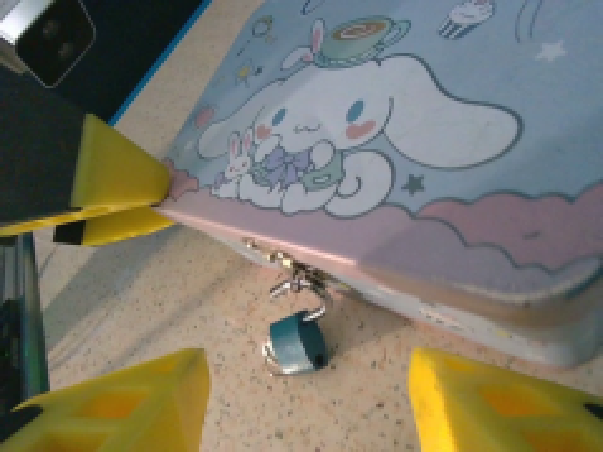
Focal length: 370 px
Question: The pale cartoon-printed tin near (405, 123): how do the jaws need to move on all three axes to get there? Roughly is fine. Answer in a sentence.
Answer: In the tool frame, the pale cartoon-printed tin near (405, 123) is offset from the fingertips by 3 centimeters to the right, 5 centimeters up and 3 centimeters forward.

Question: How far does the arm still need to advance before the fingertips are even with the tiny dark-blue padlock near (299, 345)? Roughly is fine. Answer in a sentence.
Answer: In the pointing direction, the distance still to close between the jaws and the tiny dark-blue padlock near (299, 345) is 4 centimeters.

